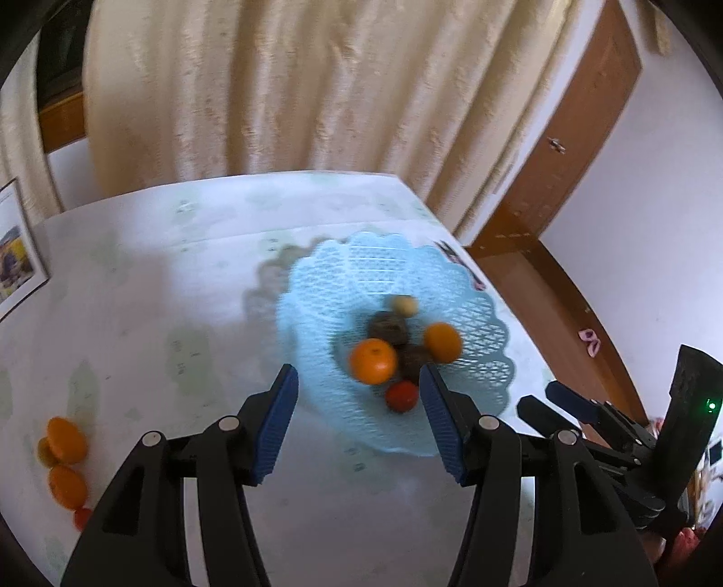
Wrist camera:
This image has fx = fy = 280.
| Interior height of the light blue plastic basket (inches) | 2 |
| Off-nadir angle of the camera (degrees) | 42 |
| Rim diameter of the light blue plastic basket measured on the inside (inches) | 8 |
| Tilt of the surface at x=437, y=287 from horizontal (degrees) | 49 |
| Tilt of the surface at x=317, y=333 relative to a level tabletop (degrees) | 40 |
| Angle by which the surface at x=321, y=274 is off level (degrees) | 55 |
